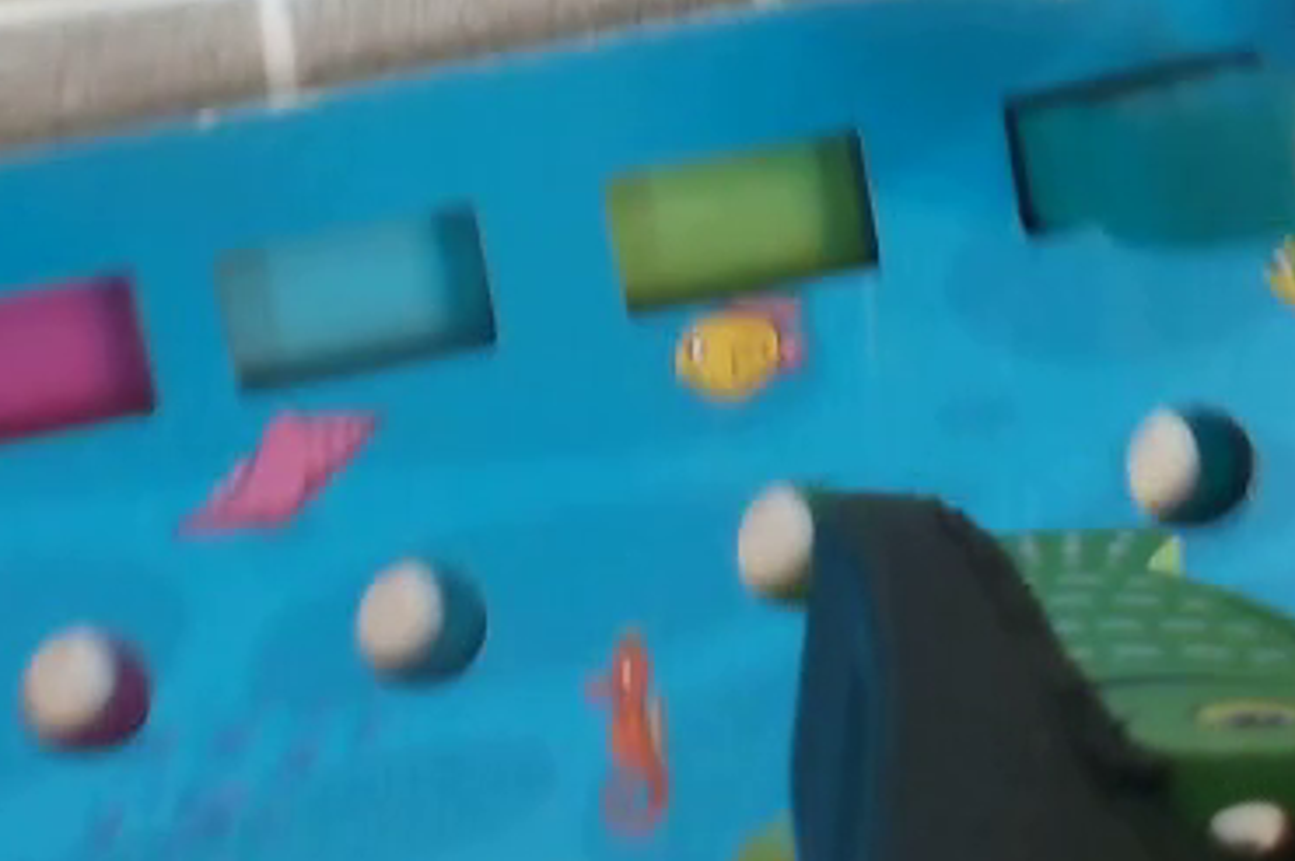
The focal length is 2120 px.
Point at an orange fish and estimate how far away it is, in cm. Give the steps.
Location: (635, 796)
Opposite edges: (621, 639), (640, 830)
Size in pixels = √((640 − 621)² + (830 − 639)²) = 192 px
Physical size ≈ 1.9 cm
Distance from the camera = focal length × physical size ÷ size in pixels = 2120 × 1.9 ÷ 192 = 21.0 cm
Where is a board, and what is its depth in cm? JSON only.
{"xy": [411, 306], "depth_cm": 20.2}
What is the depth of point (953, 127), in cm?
20.3
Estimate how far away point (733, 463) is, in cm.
20.5
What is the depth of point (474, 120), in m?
0.200
